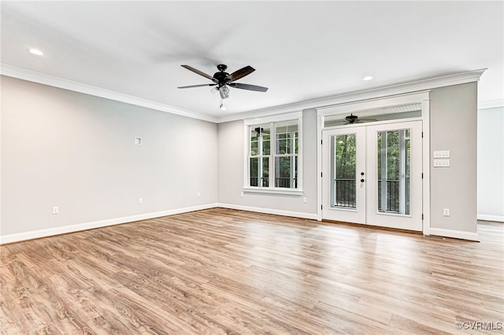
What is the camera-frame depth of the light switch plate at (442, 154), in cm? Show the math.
Edges: (433, 154), (450, 154)
Physical size parallel to the image plane ≈ 28.6 cm
Size in pixels = 450 − 433 = 17 px
Focal length ≈ 240 px
Distance from the camera = focal length × physical size / size in pixels = 240 × 28.6 / 17 = 403.8 cm
